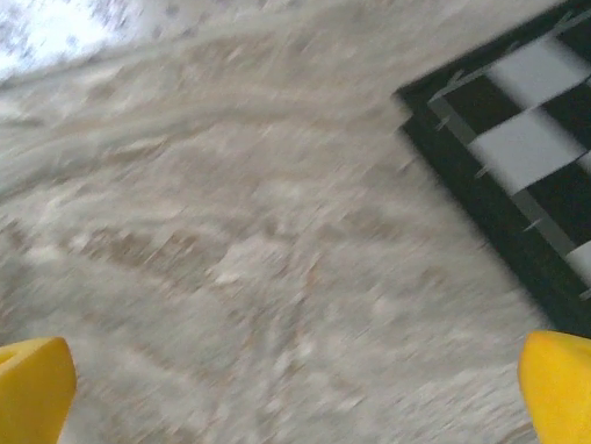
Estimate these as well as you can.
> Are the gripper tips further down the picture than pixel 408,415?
Nope.
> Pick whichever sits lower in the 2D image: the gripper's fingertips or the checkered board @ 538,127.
The gripper's fingertips.
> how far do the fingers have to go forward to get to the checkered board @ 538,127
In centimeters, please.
17.6 centimeters.
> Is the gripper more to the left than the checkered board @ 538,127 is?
Yep.
